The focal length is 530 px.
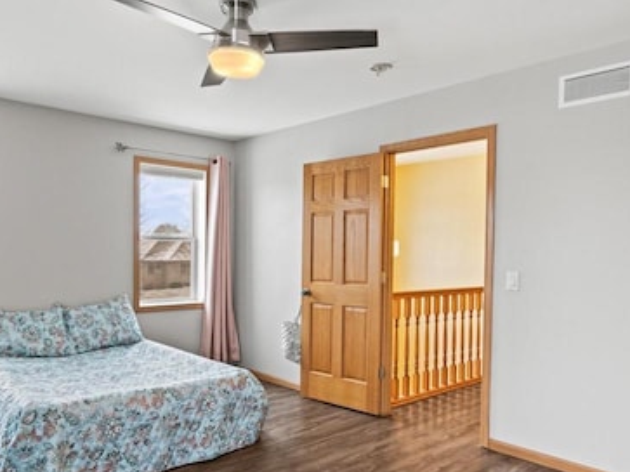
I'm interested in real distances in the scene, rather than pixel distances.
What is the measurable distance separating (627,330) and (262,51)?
252cm

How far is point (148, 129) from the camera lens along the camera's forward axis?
5135mm

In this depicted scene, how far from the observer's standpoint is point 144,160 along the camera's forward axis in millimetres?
5104

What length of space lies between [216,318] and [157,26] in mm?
3200

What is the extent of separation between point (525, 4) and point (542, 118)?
3.17 ft

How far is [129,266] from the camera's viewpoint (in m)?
4.95

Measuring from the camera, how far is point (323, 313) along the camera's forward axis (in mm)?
4748

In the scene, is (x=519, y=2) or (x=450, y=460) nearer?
(x=519, y=2)

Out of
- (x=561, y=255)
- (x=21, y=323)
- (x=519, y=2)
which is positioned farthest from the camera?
(x=21, y=323)

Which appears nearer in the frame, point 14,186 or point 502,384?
point 502,384

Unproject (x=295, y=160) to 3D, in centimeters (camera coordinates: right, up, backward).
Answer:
(-19, 72, -518)

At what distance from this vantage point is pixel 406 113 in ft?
14.0

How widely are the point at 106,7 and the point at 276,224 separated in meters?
2.92

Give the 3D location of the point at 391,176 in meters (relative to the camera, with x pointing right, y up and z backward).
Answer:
(0.62, 0.48, -4.43)

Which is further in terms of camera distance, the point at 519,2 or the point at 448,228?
the point at 448,228

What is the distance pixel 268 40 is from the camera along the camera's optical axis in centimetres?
248

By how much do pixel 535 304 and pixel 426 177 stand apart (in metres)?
3.14

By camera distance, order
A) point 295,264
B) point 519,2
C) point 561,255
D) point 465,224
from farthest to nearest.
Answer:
1. point 465,224
2. point 295,264
3. point 561,255
4. point 519,2

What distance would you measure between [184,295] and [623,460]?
157 inches

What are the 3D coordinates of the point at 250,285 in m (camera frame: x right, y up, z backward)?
(-0.69, -0.53, -5.60)

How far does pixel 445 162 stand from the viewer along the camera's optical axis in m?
6.29

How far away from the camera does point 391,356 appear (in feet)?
14.6

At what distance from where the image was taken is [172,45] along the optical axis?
318cm
